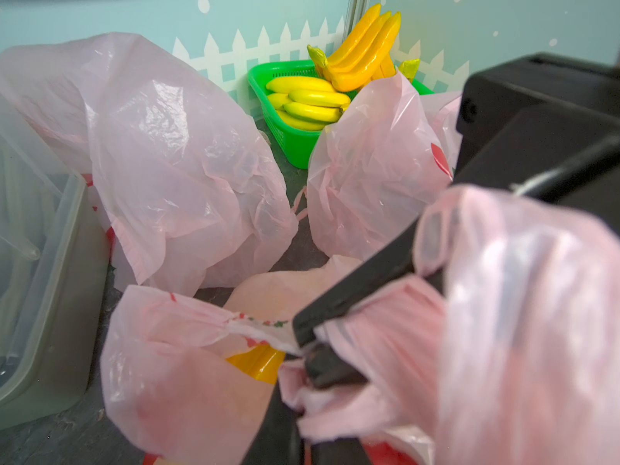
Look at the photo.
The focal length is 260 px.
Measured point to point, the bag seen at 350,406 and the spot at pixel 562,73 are 10.5 cm apart.
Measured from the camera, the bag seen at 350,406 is 5.9 cm away.
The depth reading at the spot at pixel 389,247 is 6.1 cm.
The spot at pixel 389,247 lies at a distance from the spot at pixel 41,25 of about 53.3 cm.
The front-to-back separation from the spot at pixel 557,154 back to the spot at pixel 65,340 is 17.1 cm.
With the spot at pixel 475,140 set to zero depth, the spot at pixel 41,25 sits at 23.9 cm.
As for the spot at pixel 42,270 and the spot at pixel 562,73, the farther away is the spot at pixel 42,270.
